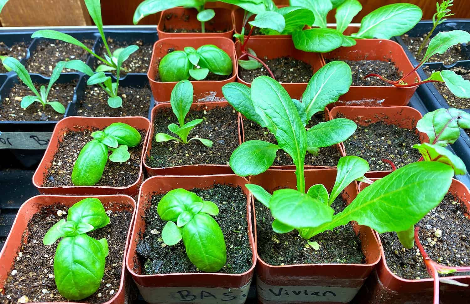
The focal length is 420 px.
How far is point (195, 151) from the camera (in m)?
0.332
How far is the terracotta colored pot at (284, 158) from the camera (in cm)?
34.5
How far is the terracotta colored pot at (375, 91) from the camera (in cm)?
40.8
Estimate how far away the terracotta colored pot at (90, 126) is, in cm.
34.5
